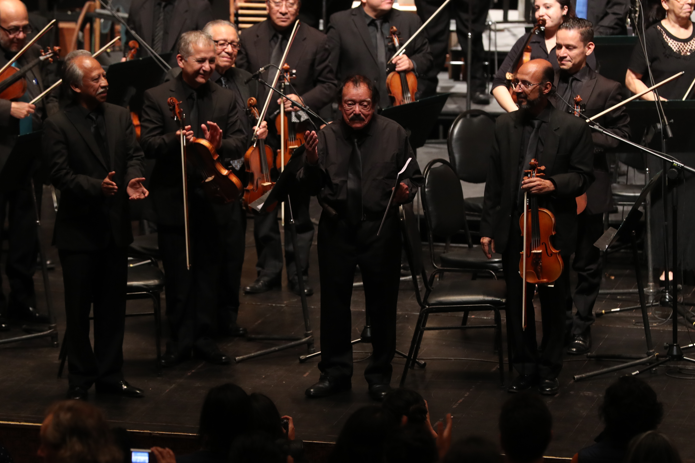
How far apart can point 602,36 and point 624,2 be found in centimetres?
120

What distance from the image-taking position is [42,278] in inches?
595

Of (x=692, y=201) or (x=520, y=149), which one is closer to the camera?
(x=520, y=149)

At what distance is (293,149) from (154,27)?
251cm

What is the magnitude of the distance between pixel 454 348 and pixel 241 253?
1.30 meters

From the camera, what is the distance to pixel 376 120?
10.8 meters

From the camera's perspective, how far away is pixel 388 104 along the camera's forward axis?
14879mm

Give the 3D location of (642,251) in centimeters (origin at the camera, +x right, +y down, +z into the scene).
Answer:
(204, 14, 1605)

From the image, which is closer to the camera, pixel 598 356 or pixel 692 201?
pixel 598 356

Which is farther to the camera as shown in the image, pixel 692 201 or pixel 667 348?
pixel 692 201

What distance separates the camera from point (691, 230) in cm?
1428

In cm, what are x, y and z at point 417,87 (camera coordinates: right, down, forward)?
(47, -95, 1534)

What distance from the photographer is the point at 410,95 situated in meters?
14.5

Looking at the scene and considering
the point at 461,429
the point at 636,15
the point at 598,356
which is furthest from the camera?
the point at 636,15

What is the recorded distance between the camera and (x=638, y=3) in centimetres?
1311

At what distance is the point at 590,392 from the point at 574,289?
2.74 metres

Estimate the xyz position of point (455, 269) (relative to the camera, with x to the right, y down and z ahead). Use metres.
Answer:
(0.57, 0.20, 12.23)

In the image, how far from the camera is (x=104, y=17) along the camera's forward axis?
20.2 metres

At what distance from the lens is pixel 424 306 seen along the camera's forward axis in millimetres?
11175

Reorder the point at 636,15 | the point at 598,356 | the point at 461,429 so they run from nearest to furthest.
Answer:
the point at 461,429 < the point at 598,356 < the point at 636,15

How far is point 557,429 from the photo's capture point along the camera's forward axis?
10030 millimetres

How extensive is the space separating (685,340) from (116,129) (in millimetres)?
3470

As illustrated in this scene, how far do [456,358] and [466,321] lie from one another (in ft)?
3.09
